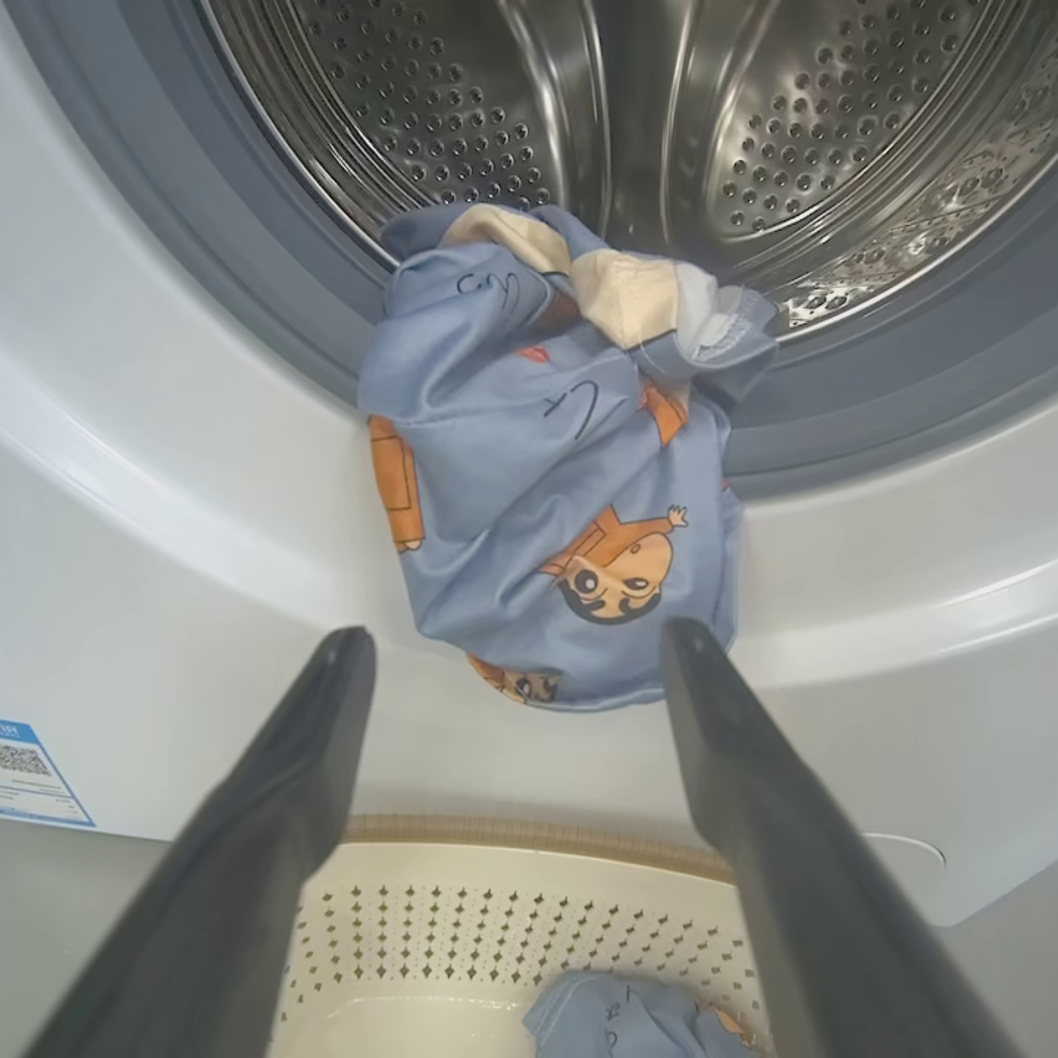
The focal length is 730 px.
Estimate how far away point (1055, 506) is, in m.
0.23
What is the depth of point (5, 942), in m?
0.35
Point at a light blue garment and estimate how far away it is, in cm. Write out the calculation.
Position in the image: (600, 1016)
Endpoints: (526, 1014), (714, 1014)
Size in pixels = 714 - 526 = 188 px
Physical size ≈ 9.1 cm
Distance from the camera = focal length · physical size / size in pixels = 730 · 9.1 / 188 = 35.3 cm
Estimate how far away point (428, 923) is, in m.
0.34
